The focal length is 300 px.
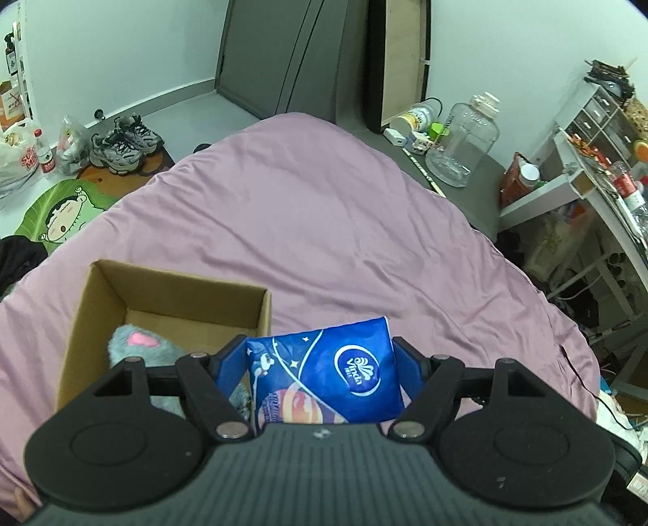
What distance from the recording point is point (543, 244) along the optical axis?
2.326 ft

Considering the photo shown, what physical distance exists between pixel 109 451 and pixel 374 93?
2.405 feet

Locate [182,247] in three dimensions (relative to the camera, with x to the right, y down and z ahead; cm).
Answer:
(-16.4, -2.6, 32.9)

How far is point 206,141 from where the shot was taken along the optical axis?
1130 mm

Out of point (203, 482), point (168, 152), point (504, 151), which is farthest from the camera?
point (168, 152)

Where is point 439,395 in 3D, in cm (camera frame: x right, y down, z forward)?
(3.3, 3.5, 7.4)

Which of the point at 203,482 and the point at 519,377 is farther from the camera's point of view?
the point at 519,377

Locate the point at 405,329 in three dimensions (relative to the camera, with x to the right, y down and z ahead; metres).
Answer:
(0.104, 0.075, 0.359)

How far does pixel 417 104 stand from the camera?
72.3 cm

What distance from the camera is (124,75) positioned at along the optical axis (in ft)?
2.856

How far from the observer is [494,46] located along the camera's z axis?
23.67 inches

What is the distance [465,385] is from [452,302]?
1.131 ft

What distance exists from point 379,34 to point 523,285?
1.928ft

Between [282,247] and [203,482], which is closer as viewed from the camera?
[203,482]

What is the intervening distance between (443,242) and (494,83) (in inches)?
26.06

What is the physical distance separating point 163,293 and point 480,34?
1020 mm

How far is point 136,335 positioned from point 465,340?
382 millimetres

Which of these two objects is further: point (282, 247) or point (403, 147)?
point (403, 147)

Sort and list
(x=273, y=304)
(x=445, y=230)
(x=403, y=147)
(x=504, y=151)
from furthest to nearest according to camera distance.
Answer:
1. (x=504, y=151)
2. (x=403, y=147)
3. (x=445, y=230)
4. (x=273, y=304)

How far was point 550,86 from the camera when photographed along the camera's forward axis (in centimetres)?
56.6

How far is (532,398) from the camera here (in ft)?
0.200

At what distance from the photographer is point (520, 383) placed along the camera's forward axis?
0.078 metres

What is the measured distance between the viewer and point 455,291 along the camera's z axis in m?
0.415
